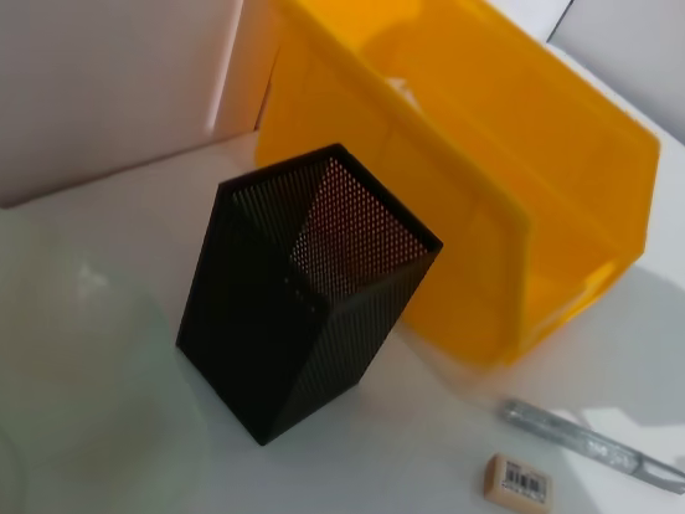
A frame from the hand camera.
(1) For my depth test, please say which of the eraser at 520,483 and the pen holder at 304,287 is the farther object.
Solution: That's the eraser.
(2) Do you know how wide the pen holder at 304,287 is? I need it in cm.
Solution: 12.9 centimeters or so.
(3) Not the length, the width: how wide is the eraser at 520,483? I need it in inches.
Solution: The eraser at 520,483: about 1.0 inches.
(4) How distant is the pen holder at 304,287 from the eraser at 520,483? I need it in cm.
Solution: Looks like 17.2 centimeters.
